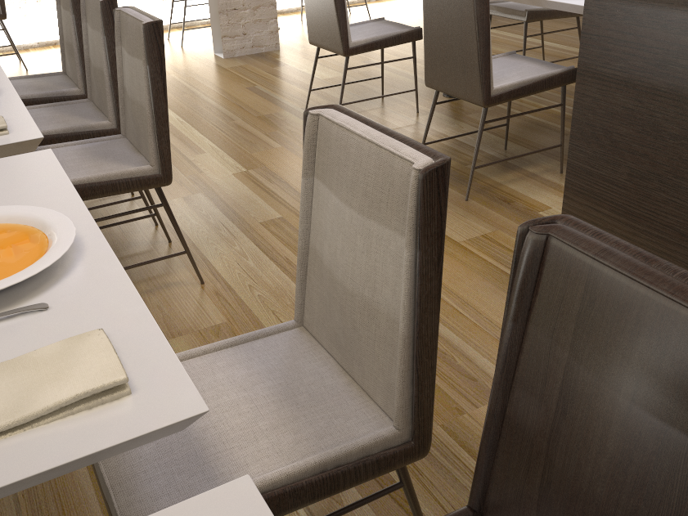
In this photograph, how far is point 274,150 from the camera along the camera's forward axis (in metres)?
3.71

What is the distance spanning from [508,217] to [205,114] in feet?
7.09

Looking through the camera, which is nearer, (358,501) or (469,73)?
(358,501)

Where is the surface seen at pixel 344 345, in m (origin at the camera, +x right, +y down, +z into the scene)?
(0.00, 0.16, 1.31)

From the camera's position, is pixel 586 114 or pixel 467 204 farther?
pixel 467 204

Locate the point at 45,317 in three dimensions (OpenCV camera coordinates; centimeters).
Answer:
(-40, 8, 97)

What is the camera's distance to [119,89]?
247cm

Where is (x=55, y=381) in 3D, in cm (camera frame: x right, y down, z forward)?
(-32, 14, 81)

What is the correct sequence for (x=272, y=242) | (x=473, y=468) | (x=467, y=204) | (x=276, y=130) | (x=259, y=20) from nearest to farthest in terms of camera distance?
1. (x=473, y=468)
2. (x=272, y=242)
3. (x=467, y=204)
4. (x=276, y=130)
5. (x=259, y=20)

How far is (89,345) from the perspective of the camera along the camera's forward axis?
871mm

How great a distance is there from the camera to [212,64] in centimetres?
544

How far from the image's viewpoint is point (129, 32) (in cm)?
226

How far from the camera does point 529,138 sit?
3724 millimetres

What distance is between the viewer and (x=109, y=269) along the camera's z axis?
3.54 feet

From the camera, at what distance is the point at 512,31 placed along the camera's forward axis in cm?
605

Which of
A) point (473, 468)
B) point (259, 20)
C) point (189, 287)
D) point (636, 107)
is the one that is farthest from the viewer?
point (259, 20)

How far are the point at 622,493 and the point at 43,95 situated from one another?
9.70 feet

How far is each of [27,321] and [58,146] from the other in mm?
1662

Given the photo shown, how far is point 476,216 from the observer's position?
9.65ft

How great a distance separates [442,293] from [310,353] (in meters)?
1.11

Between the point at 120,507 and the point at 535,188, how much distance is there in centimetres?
250

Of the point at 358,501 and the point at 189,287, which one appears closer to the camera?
the point at 358,501

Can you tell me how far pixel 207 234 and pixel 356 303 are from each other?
176cm
